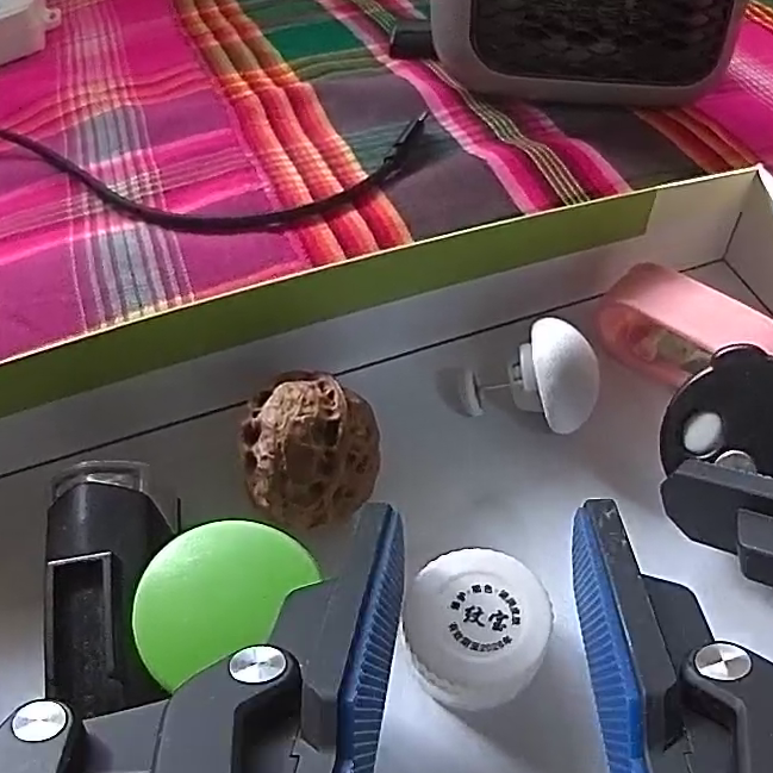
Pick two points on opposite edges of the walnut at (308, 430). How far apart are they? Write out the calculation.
Real span ≈ 3.0 cm
Opposite edges: (305, 373), (315, 527)
Apparent span = √((315 − 305)² + (527 − 373)²) = 154 px
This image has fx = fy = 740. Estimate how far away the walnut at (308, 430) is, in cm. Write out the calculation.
Depth = focal length × real span / apparent span = 740 × 3.0 / 154 = 14.4 cm
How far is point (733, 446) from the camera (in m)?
0.15
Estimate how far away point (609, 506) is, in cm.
11.6
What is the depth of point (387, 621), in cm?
10.0
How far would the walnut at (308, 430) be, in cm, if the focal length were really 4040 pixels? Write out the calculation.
Depth = focal length × real span / apparent span = 4040 × 3.0 / 154 = 78.7 cm
